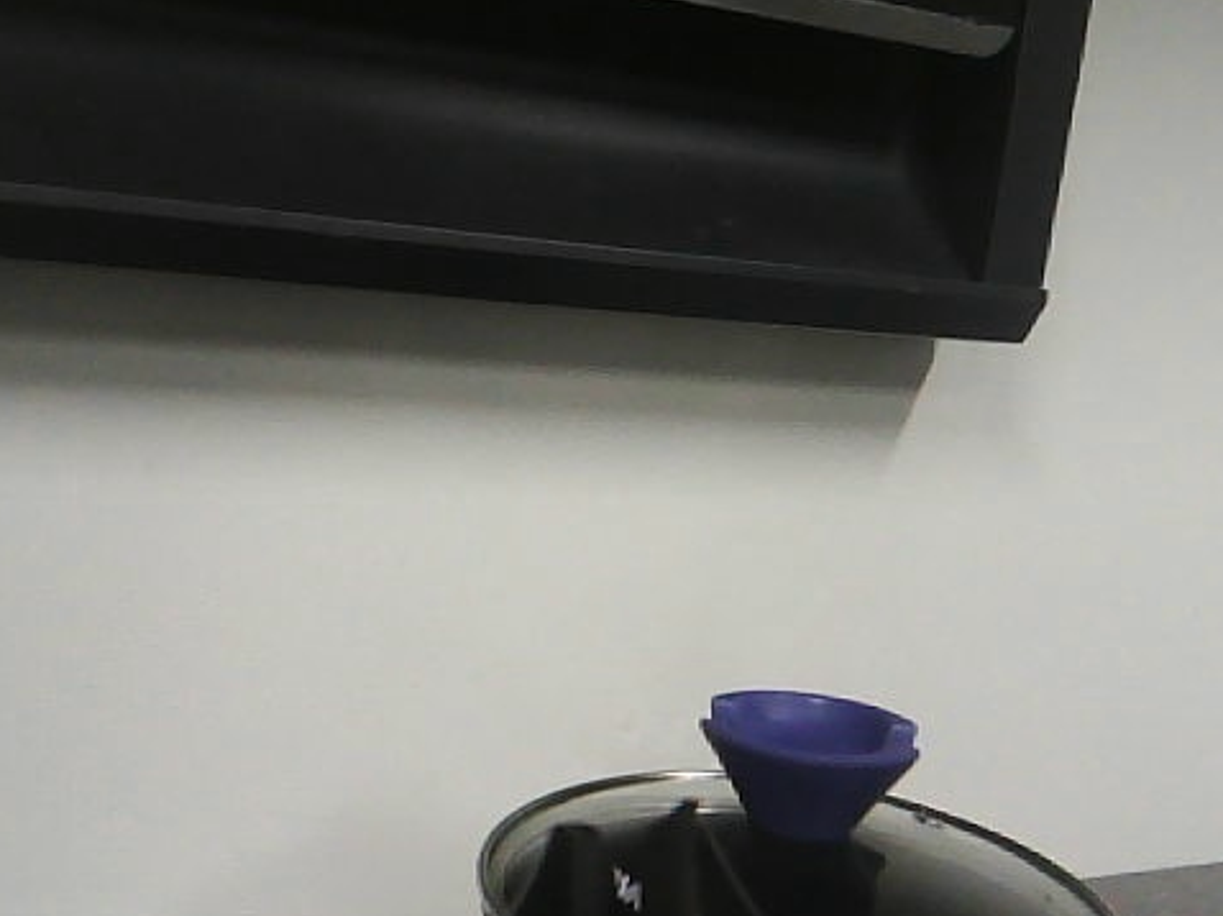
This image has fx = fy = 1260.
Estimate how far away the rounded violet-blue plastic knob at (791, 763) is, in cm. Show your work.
Real span ≈ 4.4 cm
Edges: (715, 748), (890, 783)
Apparent span = √((890 − 715)² + (783 − 748)²) = 178 px
Depth = focal length × real span ÷ apparent span = 1260 × 4.4 ÷ 178 = 31.1 cm
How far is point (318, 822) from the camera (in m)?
0.552
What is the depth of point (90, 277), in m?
0.482
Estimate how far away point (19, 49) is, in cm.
44.0
